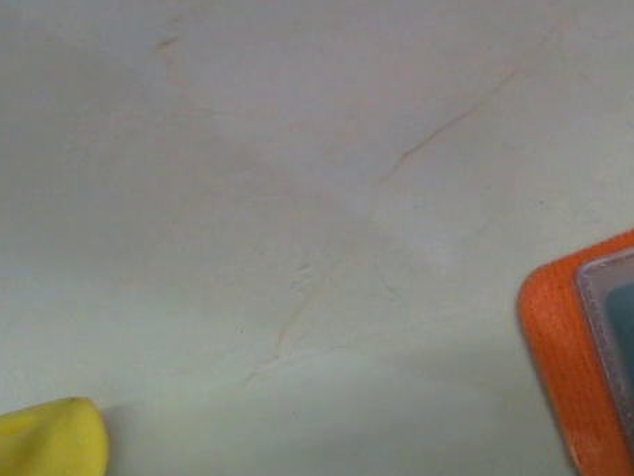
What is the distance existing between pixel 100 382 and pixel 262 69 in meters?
0.06

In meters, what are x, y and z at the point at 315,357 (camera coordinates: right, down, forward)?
(0.000, 0.021, 0.099)

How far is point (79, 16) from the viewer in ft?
0.32

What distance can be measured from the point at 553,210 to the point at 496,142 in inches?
0.60

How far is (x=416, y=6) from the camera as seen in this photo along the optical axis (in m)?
0.09

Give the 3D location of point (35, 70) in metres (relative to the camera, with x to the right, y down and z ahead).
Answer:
(-0.049, -0.029, 0.100)

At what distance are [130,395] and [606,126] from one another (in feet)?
0.32

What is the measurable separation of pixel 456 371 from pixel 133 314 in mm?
59

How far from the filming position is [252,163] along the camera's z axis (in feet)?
0.32

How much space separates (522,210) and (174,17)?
68mm

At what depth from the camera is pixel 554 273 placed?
9.0 centimetres

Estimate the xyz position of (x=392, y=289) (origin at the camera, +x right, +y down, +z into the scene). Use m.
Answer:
(0.013, 0.009, 0.095)

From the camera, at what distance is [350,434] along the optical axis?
99 millimetres

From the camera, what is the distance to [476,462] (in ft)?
0.32

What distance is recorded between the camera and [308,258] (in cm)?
9.7

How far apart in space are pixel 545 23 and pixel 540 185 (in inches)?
1.06

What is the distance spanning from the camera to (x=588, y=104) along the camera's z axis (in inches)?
3.42

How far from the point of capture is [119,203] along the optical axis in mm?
101
